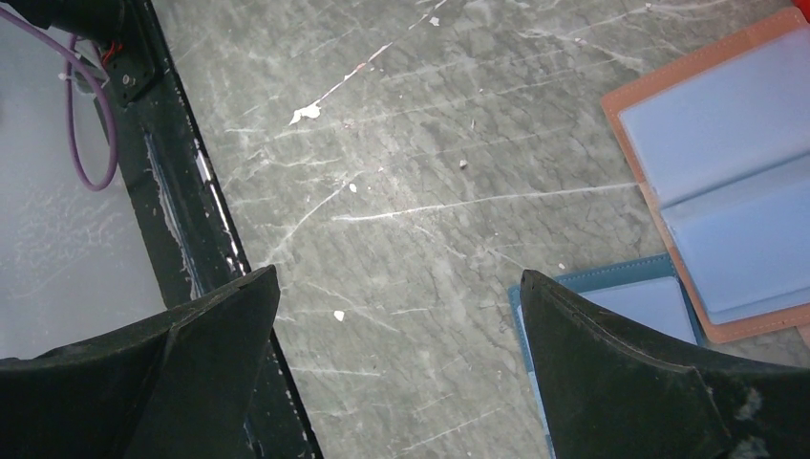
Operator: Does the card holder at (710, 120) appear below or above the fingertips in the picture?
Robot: above
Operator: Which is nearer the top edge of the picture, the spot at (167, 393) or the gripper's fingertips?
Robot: the gripper's fingertips
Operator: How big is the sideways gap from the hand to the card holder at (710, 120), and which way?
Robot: 16.9 cm right
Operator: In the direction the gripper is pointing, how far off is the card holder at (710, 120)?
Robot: 10.9 cm
